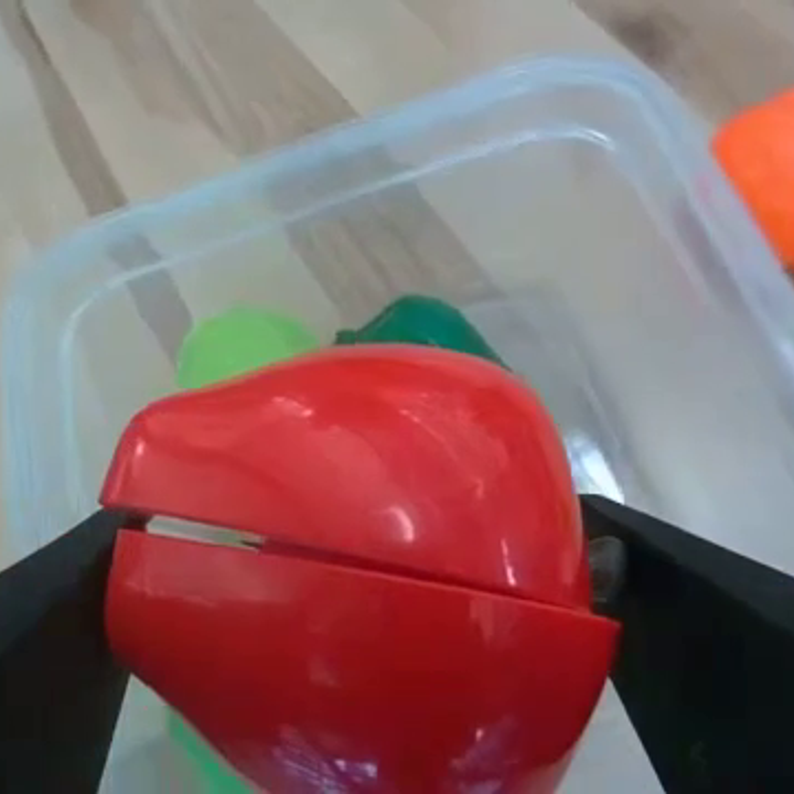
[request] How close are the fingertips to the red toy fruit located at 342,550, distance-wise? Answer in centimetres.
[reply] 3.5 cm
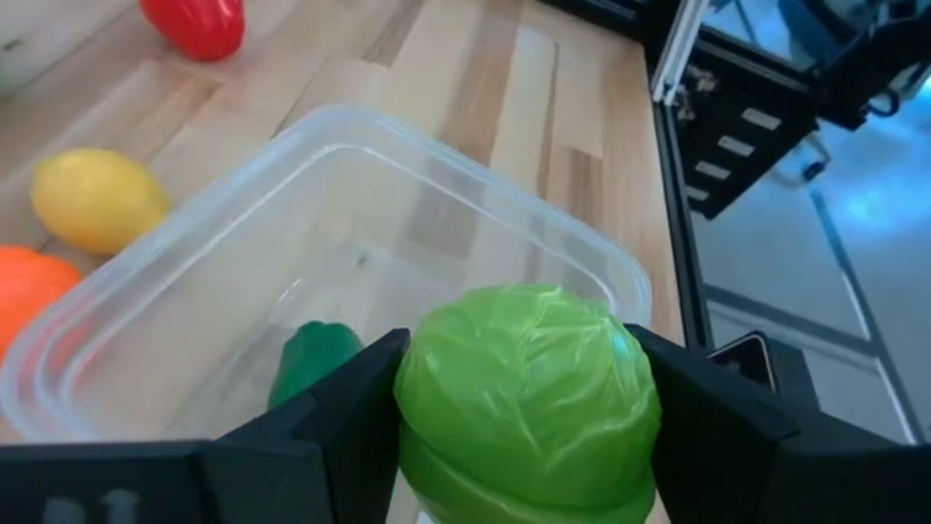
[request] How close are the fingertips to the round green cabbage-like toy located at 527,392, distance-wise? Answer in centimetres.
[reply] 3.8 cm
